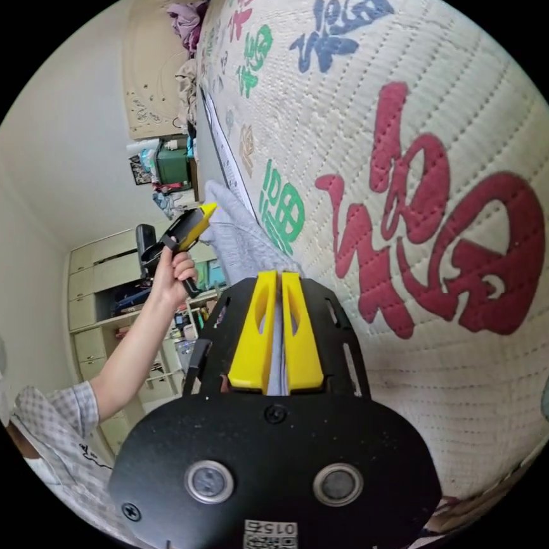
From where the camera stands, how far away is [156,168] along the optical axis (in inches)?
64.73

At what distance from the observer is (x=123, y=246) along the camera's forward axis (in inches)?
102.75

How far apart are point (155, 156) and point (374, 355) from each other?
244.5 cm

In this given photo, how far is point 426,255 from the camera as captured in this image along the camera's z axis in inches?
2.86

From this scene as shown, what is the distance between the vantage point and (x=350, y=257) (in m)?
0.130

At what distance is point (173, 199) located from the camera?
209.3 cm

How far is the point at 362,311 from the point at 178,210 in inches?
103.15

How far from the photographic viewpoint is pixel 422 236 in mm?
72

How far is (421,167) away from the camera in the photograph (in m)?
0.059

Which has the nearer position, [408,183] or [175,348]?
[408,183]

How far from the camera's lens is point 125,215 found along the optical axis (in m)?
2.388

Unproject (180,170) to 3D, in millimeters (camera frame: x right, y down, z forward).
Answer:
(-1161, -1286, 1840)

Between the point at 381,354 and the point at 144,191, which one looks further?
the point at 144,191

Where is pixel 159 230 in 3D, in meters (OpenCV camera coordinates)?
(-2.098, -0.807, 2.843)

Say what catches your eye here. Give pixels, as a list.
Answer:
- quilt [430, 158]

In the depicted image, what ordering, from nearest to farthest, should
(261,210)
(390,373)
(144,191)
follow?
1. (390,373)
2. (261,210)
3. (144,191)

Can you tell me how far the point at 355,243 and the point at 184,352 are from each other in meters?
3.231

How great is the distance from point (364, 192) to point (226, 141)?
45.6 cm
